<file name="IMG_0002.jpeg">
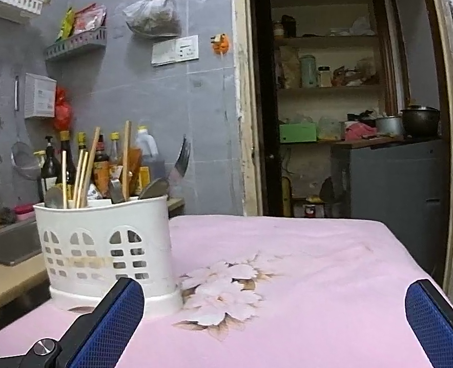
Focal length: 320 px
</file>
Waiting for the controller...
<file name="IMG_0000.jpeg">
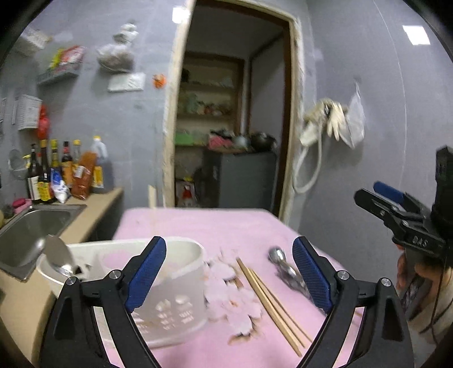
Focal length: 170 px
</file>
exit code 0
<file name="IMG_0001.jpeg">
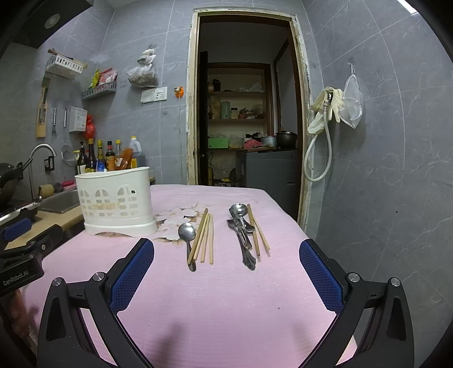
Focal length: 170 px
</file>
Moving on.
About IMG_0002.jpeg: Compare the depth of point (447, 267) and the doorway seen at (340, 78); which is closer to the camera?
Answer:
Point (447, 267)
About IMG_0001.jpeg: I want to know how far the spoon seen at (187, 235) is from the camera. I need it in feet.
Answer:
About 1.0ft
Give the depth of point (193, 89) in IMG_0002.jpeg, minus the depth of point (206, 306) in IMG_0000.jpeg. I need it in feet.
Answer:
2.6ft
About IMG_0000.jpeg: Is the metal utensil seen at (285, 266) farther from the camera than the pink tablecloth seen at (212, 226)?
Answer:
Nope
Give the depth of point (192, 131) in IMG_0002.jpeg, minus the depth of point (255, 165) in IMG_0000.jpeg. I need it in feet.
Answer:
-1.0ft
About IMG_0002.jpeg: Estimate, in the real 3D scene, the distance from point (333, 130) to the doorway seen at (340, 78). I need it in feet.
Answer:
About 1.3ft
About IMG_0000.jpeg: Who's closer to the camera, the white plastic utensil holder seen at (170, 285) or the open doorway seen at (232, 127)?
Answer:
The white plastic utensil holder
